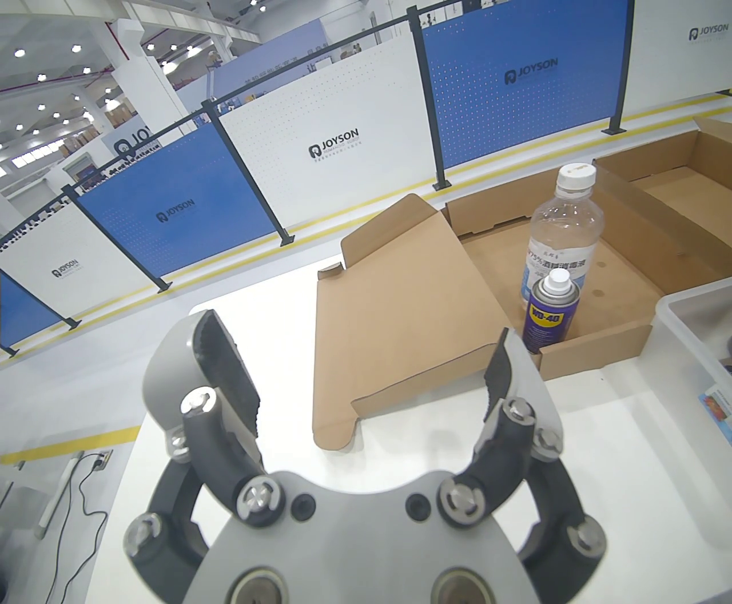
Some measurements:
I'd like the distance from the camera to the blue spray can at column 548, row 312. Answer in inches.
10.4 in.
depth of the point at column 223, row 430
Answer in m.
0.079 m.
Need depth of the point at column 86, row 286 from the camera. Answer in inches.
111.8 in.
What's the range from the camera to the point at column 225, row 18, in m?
2.366 m.
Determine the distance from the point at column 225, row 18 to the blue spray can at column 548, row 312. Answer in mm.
3779 mm.
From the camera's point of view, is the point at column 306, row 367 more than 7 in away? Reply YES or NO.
YES.
